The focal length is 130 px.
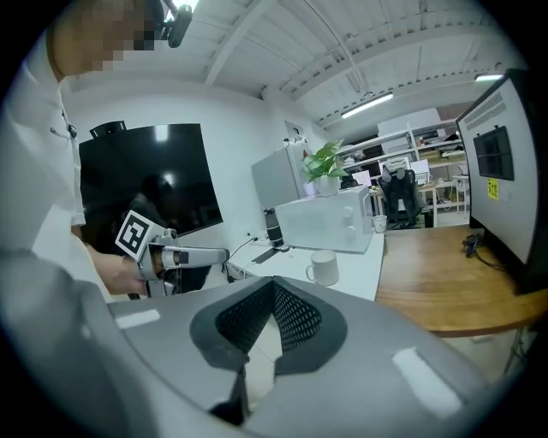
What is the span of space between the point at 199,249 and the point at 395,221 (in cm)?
228.6

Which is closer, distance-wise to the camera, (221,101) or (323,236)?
(323,236)

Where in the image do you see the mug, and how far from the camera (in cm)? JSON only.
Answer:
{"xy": [324, 267], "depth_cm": 35.4}

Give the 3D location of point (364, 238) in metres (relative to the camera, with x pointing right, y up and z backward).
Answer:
(0.342, -0.081, -0.433)

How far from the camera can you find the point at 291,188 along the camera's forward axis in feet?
3.666

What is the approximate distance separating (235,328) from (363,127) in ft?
15.206

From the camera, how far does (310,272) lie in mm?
462

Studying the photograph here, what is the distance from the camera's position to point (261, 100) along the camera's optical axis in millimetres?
1596

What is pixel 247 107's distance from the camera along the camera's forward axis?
1410 millimetres

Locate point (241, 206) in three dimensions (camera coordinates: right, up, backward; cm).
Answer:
(-34.2, 10.6, -129.3)

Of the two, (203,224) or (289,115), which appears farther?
(289,115)

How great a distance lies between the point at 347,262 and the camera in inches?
17.49

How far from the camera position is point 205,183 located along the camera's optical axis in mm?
726

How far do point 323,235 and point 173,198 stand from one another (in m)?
0.796

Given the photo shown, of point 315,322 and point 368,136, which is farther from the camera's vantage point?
point 368,136

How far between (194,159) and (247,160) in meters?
0.774

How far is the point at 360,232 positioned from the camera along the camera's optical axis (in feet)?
1.436

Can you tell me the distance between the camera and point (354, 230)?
447 millimetres
